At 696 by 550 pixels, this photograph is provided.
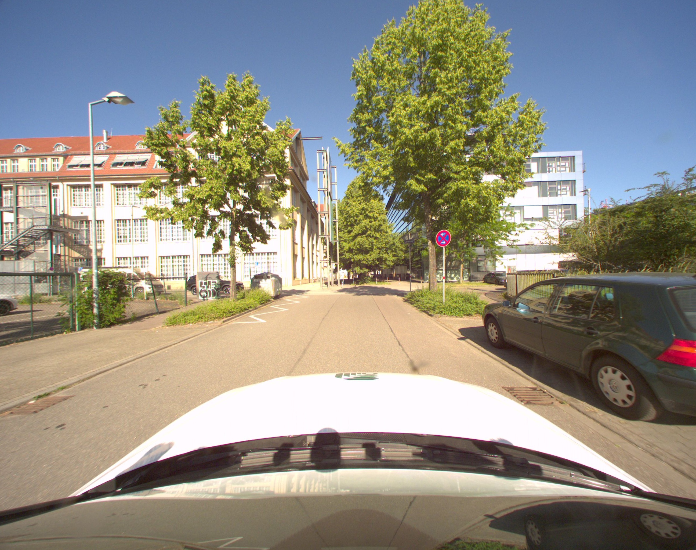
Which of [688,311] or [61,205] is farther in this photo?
[61,205]

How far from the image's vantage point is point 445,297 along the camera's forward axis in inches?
411

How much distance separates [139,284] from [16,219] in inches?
1855

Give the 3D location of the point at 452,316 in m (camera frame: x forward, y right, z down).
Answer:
(8.57, 3.29, 1.41)

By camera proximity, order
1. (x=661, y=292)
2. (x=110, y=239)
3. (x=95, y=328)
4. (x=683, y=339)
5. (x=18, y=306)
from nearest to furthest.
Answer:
1. (x=683, y=339)
2. (x=661, y=292)
3. (x=95, y=328)
4. (x=18, y=306)
5. (x=110, y=239)

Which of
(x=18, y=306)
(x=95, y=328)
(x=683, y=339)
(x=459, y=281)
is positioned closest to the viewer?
(x=683, y=339)

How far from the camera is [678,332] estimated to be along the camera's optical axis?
231cm

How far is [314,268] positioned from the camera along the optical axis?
60623mm

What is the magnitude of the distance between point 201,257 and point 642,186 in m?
42.7

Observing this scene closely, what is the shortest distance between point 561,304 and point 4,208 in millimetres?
53082

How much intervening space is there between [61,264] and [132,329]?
43262 mm

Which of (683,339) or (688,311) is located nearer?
(683,339)

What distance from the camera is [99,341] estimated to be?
668cm

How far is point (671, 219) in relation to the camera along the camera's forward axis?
14.0 meters

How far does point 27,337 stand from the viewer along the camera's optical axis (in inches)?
291

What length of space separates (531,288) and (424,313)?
5507 millimetres

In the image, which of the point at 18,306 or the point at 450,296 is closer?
the point at 450,296

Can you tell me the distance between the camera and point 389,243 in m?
37.0

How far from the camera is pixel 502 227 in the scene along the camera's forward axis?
2902cm

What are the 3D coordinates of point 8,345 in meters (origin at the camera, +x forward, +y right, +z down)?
(6.37, -8.42, 1.74)

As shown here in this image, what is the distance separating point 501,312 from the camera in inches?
191

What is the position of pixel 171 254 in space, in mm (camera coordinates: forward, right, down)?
(35955, -25060, -2557)

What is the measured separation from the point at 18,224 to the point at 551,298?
5158cm
